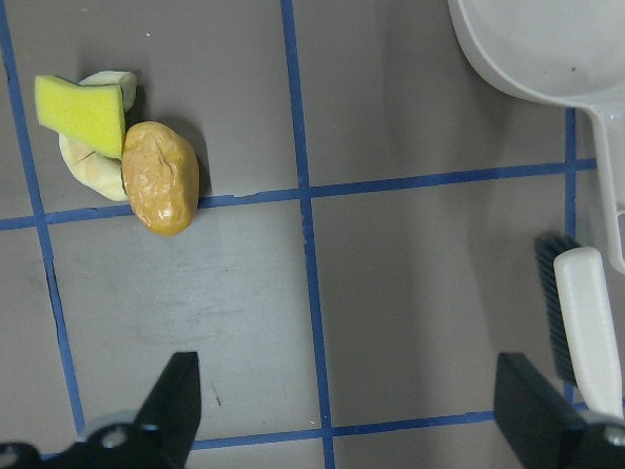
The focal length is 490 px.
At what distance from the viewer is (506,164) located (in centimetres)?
44.1

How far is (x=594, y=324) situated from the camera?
0.400m

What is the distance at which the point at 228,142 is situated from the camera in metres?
0.431

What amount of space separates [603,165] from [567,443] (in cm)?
34.3

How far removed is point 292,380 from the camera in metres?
0.459

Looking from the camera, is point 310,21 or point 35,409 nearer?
point 310,21

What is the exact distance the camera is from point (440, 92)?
1.415 feet

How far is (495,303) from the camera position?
0.455 meters

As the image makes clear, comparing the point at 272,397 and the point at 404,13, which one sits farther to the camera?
the point at 272,397

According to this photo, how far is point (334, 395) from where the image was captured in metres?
0.462

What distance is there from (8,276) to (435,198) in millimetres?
395

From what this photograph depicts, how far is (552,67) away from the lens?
428 millimetres

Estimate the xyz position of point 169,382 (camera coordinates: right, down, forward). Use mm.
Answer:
(-35, 36, 117)

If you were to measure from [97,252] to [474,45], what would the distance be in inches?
14.44

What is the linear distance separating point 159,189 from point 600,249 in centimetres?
39.6

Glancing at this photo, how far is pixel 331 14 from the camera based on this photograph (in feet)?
1.376

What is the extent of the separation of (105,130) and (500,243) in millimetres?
354

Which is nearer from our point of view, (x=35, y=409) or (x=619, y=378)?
(x=619, y=378)

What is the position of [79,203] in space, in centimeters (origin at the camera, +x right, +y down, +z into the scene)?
(-20.9, -2.7, 43.5)

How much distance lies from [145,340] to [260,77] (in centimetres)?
26.2

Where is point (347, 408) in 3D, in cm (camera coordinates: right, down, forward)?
(3.3, 16.5, 46.3)
